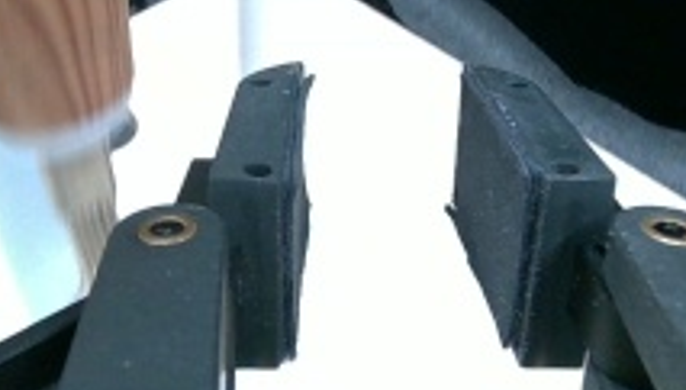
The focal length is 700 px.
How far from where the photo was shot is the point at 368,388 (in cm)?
39.4

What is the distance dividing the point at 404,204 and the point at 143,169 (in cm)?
17.7

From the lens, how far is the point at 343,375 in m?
0.40

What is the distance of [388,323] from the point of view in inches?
16.48

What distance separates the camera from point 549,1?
1.15 metres

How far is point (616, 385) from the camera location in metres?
0.08

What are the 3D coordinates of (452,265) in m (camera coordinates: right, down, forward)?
(0.069, 0.044, 0.449)

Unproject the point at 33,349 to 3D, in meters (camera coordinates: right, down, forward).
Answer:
(-0.030, 0.015, 0.070)

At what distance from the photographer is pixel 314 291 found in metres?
0.43

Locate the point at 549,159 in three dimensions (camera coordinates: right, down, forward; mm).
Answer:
(25, -4, 84)

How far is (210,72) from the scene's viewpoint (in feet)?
1.76

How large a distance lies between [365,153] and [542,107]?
1.325 ft

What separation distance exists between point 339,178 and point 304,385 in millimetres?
150

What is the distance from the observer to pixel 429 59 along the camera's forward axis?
57.1cm

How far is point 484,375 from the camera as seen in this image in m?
0.41

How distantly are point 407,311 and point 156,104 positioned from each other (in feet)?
0.77
